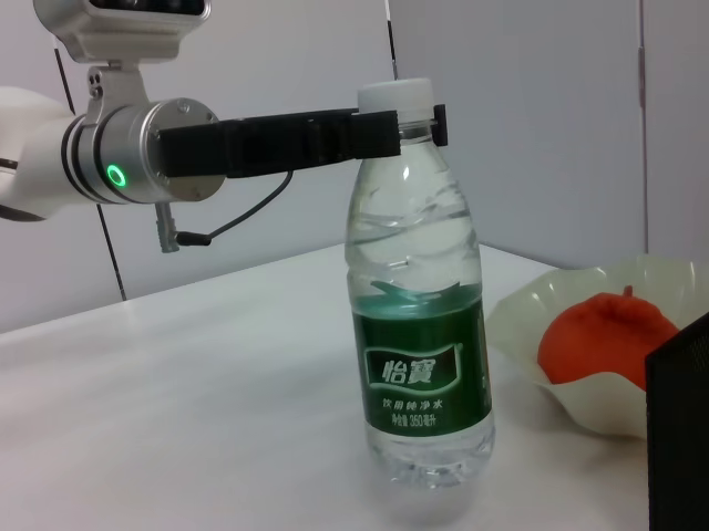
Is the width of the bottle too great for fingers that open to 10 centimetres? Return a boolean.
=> False
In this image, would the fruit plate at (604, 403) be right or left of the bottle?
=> right
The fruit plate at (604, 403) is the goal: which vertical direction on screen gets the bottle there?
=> down
